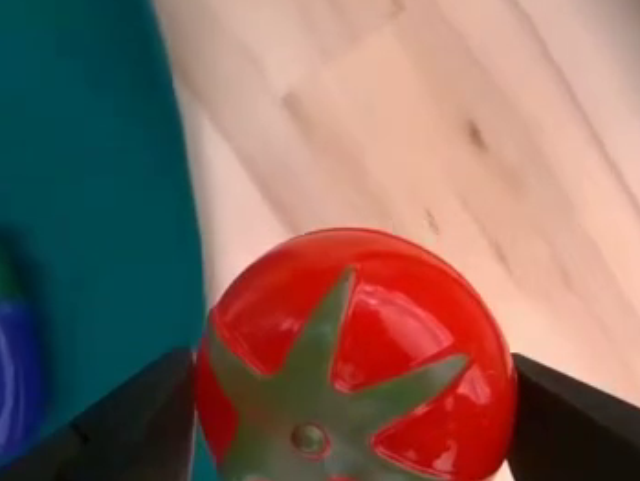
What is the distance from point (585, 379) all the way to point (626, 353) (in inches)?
0.62

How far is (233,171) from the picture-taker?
0.20 metres

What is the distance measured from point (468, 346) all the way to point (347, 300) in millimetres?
18

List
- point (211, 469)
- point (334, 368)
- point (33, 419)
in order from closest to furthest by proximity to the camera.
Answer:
point (334, 368) < point (33, 419) < point (211, 469)

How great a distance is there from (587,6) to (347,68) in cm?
7.5

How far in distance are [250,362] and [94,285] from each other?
131 millimetres

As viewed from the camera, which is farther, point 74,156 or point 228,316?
point 74,156

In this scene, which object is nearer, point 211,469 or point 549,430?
point 549,430

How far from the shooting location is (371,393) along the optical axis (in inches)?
3.23

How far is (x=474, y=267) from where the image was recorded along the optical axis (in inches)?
8.04

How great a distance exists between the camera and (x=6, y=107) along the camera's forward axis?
186mm

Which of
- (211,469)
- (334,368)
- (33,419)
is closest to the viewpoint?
(334,368)

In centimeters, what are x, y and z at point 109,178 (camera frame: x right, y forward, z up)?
(-6.9, 19.4, 2.0)

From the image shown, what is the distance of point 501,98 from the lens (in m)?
0.20

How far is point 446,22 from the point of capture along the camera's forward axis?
19.3 centimetres

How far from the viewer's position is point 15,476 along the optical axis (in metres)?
0.06

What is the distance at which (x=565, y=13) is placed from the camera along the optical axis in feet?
0.63

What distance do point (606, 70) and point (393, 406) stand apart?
15.7 cm

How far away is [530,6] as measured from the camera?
19.2 cm

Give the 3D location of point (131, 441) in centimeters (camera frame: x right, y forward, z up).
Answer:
(-2.2, 6.8, -2.4)

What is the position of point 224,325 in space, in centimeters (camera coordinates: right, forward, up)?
(-1.5, 9.2, -1.3)

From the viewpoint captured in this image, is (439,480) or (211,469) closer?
(439,480)

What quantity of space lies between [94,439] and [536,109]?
173mm
